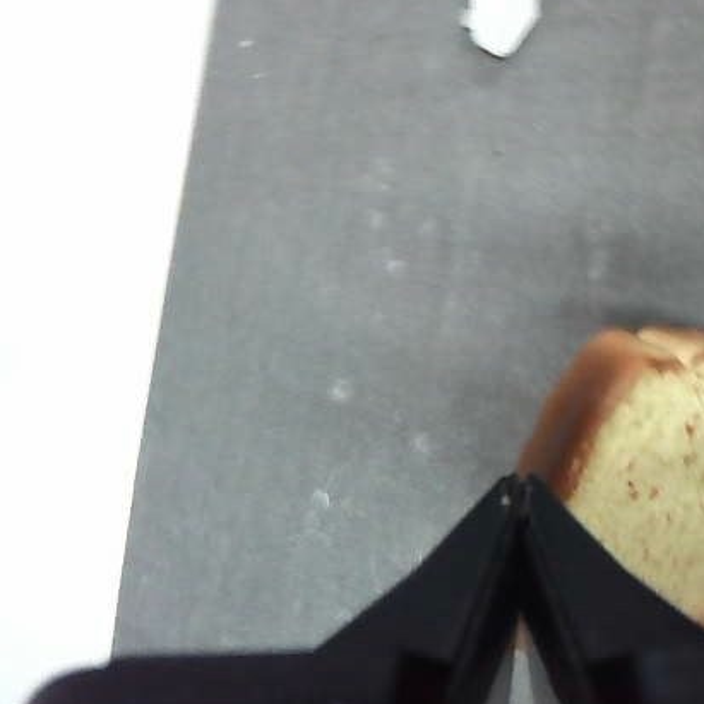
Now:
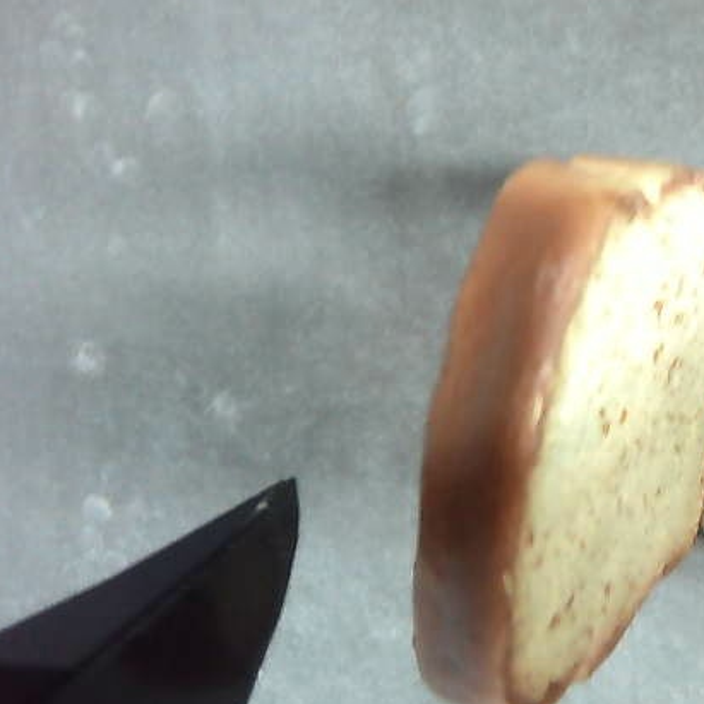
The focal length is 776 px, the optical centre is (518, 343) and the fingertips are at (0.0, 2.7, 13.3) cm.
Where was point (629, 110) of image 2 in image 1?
out of view
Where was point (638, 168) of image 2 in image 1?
[685, 340]
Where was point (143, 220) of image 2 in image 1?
[398, 303]
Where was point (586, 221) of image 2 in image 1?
[625, 369]
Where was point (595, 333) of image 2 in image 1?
[625, 433]
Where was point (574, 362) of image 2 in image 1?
[606, 446]
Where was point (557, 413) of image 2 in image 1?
[590, 473]
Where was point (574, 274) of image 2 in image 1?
[610, 397]
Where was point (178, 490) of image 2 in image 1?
[377, 499]
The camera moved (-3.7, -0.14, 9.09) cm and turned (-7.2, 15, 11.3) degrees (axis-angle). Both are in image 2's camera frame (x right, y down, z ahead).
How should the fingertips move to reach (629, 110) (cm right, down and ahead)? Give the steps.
In image 1: out of view, so can't triangulate
Depth ~ 24.2 cm
Right of the camera = (x - centre x) * depth / focal length = (629 - 518) * 24.2 / 776 = 3.5 cm
Down from the camera = (y - centre y) * depth / focal length = (110 - 343) * 24.2 / 776 = -7.3 cm
Offset = (right, down, depth) - fingertips = (3.5, -7.3, 24.2) - (0.0, 2.7, 13.3) = (3.5, -10.0, 10.9) cm
If I closed now, would that point be between the fingertips? no
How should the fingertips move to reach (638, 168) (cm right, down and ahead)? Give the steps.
In image 1: (685, 340)
Lens distortion: small
With the camera's turn undone = (685, 340) rotated by (7.2, -15, -11.3) degrees = (468, 231)
Shift in x = 468 - 638 = -170 px
Pixels from centre = 468 - 518 = -50 px
Depth = (focal length * move right - pixels from centre * move ahead) / shift = (776 * (-3.7) - (-50) * 9.09) / (-170) = (-2871.2 - (-454.5)) / (-170) = -2416.7 / (-170) = 14.2 cm
Right of the camera = (x - centre x) * depth / focal length = (638 - 518) * 14.2 / 776 = 2.2 cm
Down from the camera = (y - centre y) * depth / focal length = (168 - 343) * 14.2 / 776 = -3.2 cm
Offset = (right, down, depth) - fingertips = (2.2, -3.2, 14.2) - (0.0, 2.7, 13.3) = (2.2, -5.9, 0.9) cm
If I closed now, would that point be between the fingertips? no
